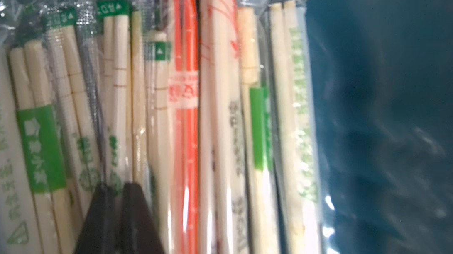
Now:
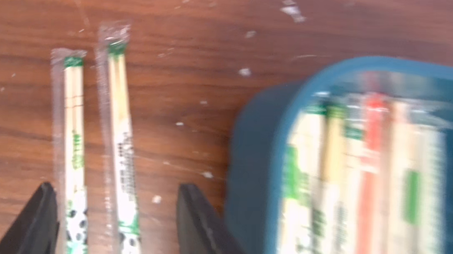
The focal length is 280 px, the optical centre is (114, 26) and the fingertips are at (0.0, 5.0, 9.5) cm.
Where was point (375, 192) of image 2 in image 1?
[199, 136]
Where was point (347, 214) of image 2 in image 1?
[162, 184]
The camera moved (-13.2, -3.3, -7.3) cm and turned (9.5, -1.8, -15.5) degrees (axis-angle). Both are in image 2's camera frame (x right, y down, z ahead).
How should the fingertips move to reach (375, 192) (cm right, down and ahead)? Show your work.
In image 1: (199, 136)
Lens distortion: small
With the camera's turn undone = (199, 136) rotated by (-9.5, 1.8, 15.5) degrees = (174, 217)
Shift in x = 174 - 375 = -201 px
Pixels from centre = 174 - 114 = 60 px
Depth = (focal length * move right - pixels from centre * move ahead) / shift = (280 * (-13.2) - 60 * (-7.3)) / (-201) = (-3696 - (-438)) / (-201) = -3258 / (-201) = 16.2 cm
Right of the camera ≈ 15.2 cm
Down from the camera ≈ 8.9 cm
From the fingertips = (right, down, depth) - fingertips = (15.2, 8.9, 16.2) - (0.0, 5.0, 9.5) = (15.2, 3.9, 6.7) cm
Is that point where the fingertips would close? no
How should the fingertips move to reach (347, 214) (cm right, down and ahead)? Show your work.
In image 1: (162, 184)
Lens distortion: small
With the camera's turn undone = (162, 184) rotated by (-9.5, 1.8, 15.5) degrees = (121, 262)
Shift in x = 121 - 347 = -226 px
Pixels from centre = 121 - 114 = 7 px
Depth = (focal length * move right - pixels from centre * move ahead) / shift = (280 * (-13.2) - 7 * (-7.3)) / (-226) = (-3696 - (-51.1)) / (-226) = -3644.9 / (-226) = 16.1 cm
Right of the camera ≈ 13.5 cm
Down from the camera ≈ 10.1 cm
From the fingertips = (right, down, depth) - fingertips = (13.5, 10.1, 16.1) - (0.0, 5.0, 9.5) = (13.5, 5.1, 6.6) cm
Is that point where the fingertips would close? no
